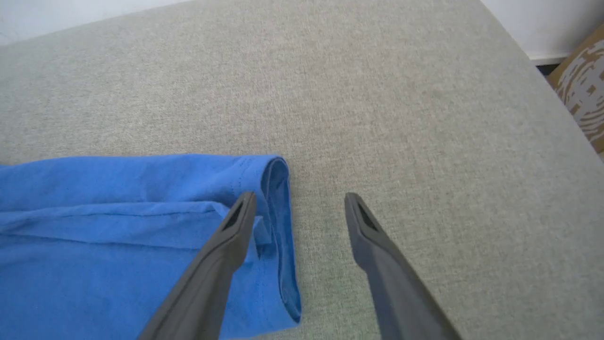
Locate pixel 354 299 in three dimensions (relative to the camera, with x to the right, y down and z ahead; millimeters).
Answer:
(34, 81, 143)

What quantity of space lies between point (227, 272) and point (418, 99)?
19.9 cm

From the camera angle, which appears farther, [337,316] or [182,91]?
[182,91]

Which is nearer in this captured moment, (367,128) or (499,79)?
(367,128)

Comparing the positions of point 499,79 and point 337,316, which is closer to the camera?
point 337,316

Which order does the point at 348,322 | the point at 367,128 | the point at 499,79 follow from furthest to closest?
the point at 499,79
the point at 367,128
the point at 348,322

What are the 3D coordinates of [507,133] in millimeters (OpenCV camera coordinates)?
(168, -28, 184)

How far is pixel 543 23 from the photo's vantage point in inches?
20.09

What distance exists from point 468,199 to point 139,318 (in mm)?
227

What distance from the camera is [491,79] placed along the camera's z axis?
0.211 metres

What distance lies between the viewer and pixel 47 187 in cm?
15.8

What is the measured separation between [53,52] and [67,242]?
27.1 centimetres

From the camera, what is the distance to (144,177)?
15.4 centimetres

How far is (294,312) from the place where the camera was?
136mm

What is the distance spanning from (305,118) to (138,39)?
0.232m

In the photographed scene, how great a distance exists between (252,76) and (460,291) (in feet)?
0.755

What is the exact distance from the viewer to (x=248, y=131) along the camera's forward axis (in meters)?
0.189

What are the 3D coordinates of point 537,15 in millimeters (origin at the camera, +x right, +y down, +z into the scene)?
(541, -349, 492)

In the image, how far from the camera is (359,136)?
0.183m

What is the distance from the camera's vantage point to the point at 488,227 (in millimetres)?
154

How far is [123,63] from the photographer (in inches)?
9.54

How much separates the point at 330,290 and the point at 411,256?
0.057m

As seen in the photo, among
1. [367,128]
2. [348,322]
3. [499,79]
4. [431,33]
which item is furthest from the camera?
[431,33]
